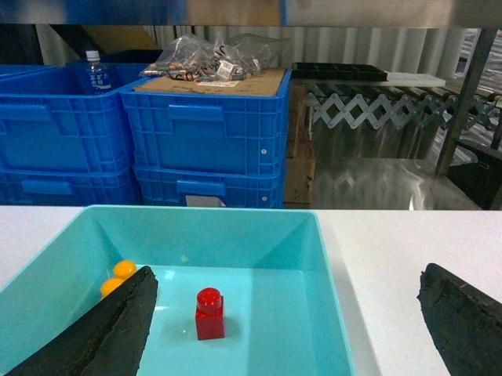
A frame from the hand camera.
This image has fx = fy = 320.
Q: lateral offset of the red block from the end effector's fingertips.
Close to 0.061m to the left.
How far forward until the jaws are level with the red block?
0.157m ahead.
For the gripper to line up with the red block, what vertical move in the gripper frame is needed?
0.215m down in the tool frame.
